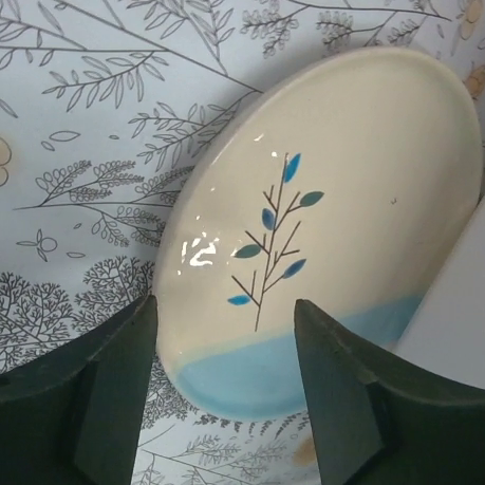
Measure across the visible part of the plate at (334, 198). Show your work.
True span ≈ 19.3 cm
Opposite edges: (207, 410), (413, 51)
Span in pixels = sqrt((413 - 207)^2 + (410 - 51)^2) = 414 px
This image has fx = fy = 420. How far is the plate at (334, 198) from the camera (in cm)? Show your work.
Distance = focal length * true span / span in pixels = 420 * 19.3 / 414 = 19.6 cm
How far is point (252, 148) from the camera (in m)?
0.160
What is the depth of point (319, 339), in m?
0.108
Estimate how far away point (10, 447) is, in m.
0.054
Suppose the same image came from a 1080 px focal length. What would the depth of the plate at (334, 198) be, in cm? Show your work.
Distance = focal length * true span / span in pixels = 1080 * 19.3 / 414 = 50.3 cm
